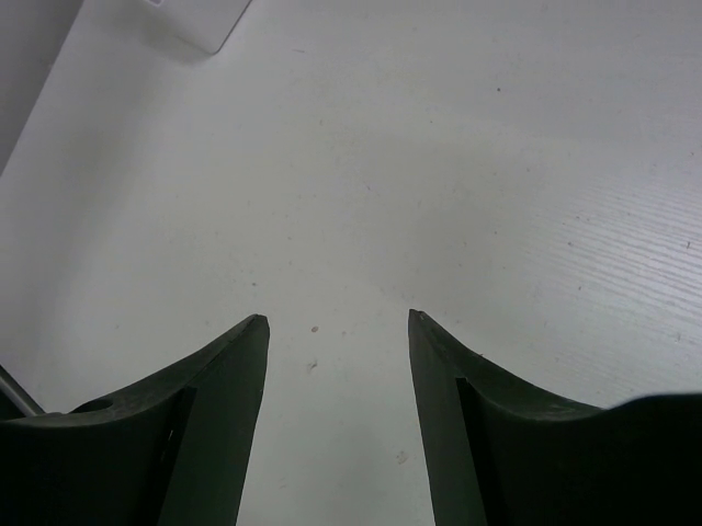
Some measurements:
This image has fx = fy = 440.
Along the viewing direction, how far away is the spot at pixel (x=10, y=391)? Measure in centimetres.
46.0 cm.

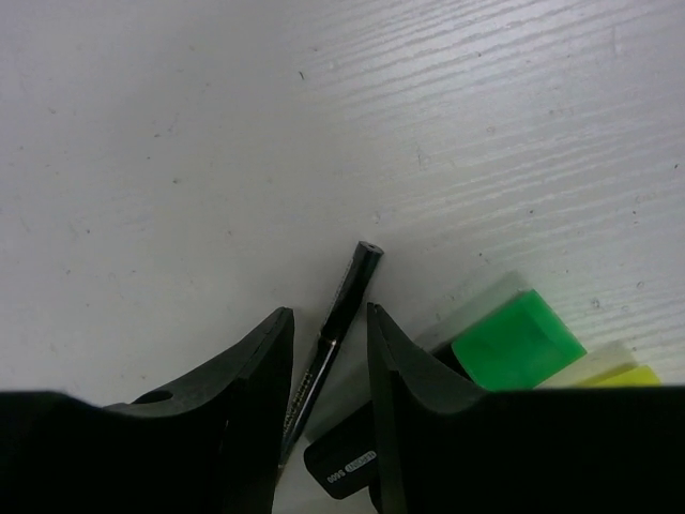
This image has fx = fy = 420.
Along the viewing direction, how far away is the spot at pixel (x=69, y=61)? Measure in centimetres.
15.4 cm.

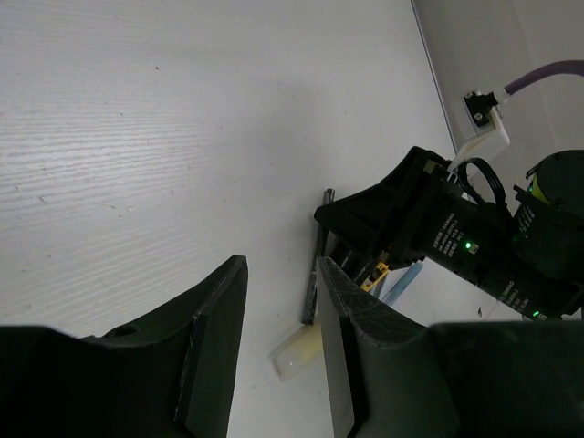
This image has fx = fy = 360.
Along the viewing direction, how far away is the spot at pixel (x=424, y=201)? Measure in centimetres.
27.5 cm.

